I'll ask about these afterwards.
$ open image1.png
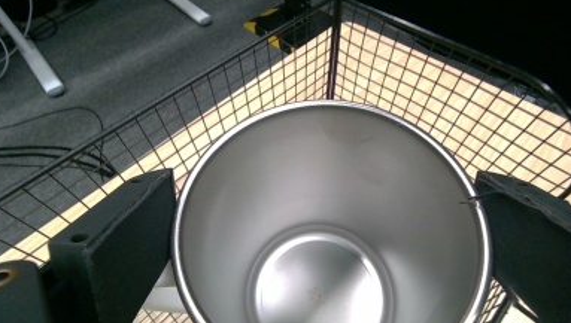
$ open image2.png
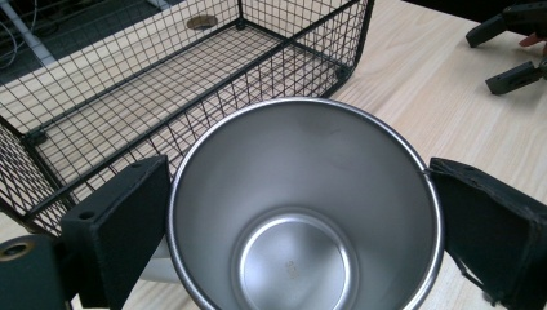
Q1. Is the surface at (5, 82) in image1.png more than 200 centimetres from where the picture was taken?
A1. no

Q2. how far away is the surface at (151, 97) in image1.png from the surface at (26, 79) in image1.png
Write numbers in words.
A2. sixty centimetres

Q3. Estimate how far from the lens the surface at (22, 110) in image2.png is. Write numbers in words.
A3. thirty-three centimetres

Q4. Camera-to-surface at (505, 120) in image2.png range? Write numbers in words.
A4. twenty-nine centimetres

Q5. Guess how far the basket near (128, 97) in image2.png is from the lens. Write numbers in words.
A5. thirty-three centimetres

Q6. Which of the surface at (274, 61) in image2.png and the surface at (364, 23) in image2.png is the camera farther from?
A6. the surface at (274, 61) in image2.png

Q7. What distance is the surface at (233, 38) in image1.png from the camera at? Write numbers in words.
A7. one hundred fifty-nine centimetres

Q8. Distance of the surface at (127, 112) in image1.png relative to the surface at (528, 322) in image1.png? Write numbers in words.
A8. one hundred thirty-eight centimetres

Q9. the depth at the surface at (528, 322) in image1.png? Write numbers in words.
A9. twenty-five centimetres

